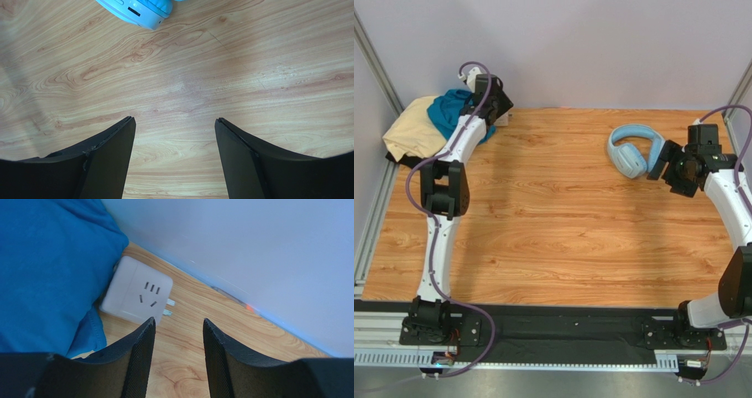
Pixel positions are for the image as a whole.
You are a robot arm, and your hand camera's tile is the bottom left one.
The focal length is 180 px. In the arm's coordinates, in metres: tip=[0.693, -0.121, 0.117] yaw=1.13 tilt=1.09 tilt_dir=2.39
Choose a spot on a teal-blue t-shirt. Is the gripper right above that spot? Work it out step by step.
Teal-blue t-shirt: at (49, 270)
Where the gripper would land: (141, 322)
Gap right in the image ≈ -0.094 m
Gap up in the image ≈ 0.038 m
Image right, in the arm's axes = (cos(yaw), sin(yaw)) = (cos(1.13), sin(1.13)) = (0.427, 0.904)
Image up, in the arm's axes = (-sin(yaw), cos(yaw)) = (-0.904, 0.427)
Move = gap right * image right + gap up * image up = -0.094 * (0.427, 0.904) + 0.038 * (-0.904, 0.427) = (-0.074, -0.069) m
New position = tip + move = (0.693, -0.121) + (-0.074, -0.069) = (0.619, -0.190) m
Distance to move = sqrt((-0.074)^2 + (-0.069)^2) = 0.101 m
Lined up (within 0.02 m)? 0.101 >= 0.02, so no
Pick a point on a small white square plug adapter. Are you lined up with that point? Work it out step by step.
Small white square plug adapter: at (137, 292)
Where the gripper would land: (141, 322)
Gap right in the image ≈ -0.018 m
Gap up in the image ≈ 0.032 m
Image right, in the arm's axes = (cos(yaw), sin(yaw)) = (cos(1.13), sin(1.13)) = (0.427, 0.904)
Image up, in the arm's axes = (-sin(yaw), cos(yaw)) = (-0.904, 0.427)
Move = gap right * image right + gap up * image up = -0.018 * (0.427, 0.904) + 0.032 * (-0.904, 0.427) = (-0.037, -0.003) m
New position = tip + move = (0.693, -0.121) + (-0.037, -0.003) = (0.656, -0.124) m
Distance to move = sqrt((-0.037)^2 + (-0.003)^2) = 0.037 m
Lined up (within 0.02 m)? 0.037 >= 0.02, so no
